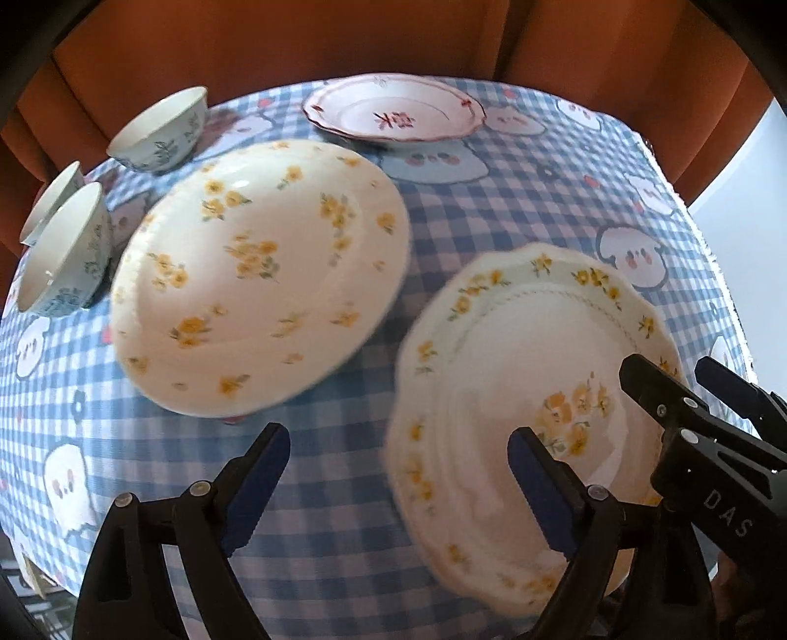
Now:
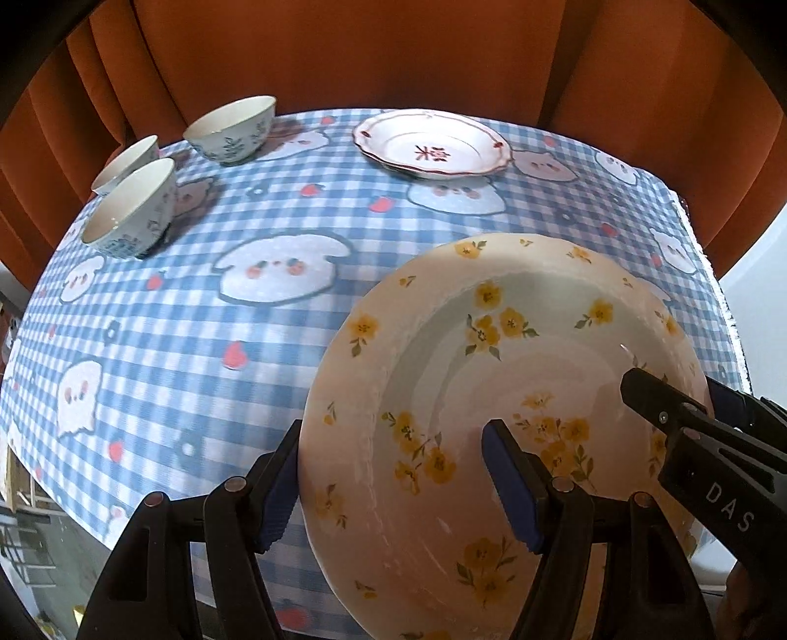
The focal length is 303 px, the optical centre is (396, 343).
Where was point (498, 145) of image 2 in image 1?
[466, 104]
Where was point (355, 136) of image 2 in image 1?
[307, 112]
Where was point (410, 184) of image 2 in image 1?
[379, 157]
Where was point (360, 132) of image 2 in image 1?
[311, 106]
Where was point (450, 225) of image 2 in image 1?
[438, 198]
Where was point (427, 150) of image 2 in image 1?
[388, 117]
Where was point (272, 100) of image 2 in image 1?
[202, 90]
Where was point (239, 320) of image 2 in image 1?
hidden
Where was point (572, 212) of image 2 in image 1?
[552, 167]
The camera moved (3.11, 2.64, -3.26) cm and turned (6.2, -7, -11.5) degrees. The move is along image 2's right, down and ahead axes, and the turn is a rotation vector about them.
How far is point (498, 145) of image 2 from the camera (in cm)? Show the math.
In image 1: (466, 104)
Lens distortion: too large to triangulate
Estimated depth ≈ 28.0 cm
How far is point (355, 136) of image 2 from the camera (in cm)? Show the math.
In image 1: (307, 112)
Lens distortion: too large to triangulate
Estimated depth ≈ 26.6 cm
